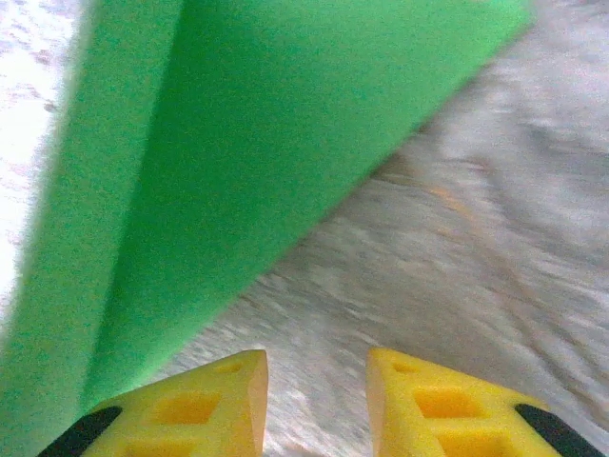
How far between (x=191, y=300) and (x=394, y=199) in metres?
0.076

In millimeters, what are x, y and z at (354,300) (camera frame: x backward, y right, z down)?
(-98, 12, 19)

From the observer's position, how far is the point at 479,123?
0.077 meters

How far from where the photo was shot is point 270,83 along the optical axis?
99 millimetres

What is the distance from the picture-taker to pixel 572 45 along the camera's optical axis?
6.7 cm

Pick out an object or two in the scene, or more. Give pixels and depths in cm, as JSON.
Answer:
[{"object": "green paper sheet", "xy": [238, 162], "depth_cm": 10.7}]

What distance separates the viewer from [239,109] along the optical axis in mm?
105

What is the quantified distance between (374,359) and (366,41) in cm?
7.2

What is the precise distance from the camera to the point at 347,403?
10.3 cm

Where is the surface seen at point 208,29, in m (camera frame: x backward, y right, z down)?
(-0.106, -0.029, -0.057)

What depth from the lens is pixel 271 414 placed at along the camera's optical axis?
0.389ft

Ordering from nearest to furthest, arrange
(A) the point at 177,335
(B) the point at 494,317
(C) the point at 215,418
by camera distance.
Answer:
(C) the point at 215,418
(B) the point at 494,317
(A) the point at 177,335

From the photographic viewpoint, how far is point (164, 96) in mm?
116

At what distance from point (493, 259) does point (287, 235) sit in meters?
0.052

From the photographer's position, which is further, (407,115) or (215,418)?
(407,115)

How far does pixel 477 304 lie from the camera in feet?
0.270

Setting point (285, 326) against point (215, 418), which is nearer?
point (215, 418)

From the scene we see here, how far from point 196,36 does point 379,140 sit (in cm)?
6.5
